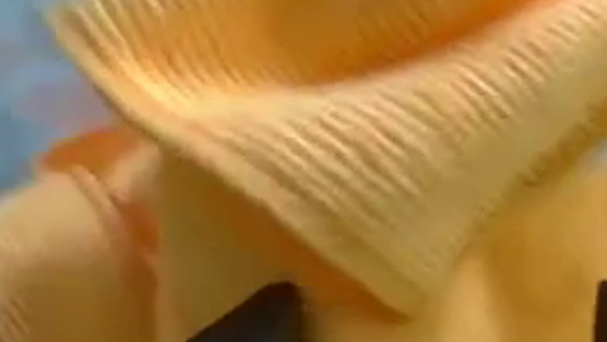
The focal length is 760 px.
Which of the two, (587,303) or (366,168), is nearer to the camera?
(366,168)

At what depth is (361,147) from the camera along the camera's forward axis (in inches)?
4.05

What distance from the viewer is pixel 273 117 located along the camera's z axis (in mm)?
104

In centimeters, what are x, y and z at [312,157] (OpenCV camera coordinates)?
(0.2, -0.2, 10.2)

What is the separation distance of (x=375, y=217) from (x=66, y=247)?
0.093 m

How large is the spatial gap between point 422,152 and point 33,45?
0.185m

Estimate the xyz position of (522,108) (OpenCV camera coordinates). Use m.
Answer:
(0.032, -0.009, 0.109)

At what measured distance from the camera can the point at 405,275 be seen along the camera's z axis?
0.106 m

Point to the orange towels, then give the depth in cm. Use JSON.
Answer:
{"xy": [396, 70], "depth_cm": 11.0}

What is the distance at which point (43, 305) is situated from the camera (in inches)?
6.63

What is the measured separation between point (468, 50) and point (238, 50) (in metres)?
0.033

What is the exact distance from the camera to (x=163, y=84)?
10.5 cm

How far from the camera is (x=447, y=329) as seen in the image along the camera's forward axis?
122 millimetres

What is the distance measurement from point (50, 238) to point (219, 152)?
0.278 ft

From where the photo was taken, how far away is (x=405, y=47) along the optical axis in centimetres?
11.1

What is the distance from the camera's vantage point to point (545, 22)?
112 mm
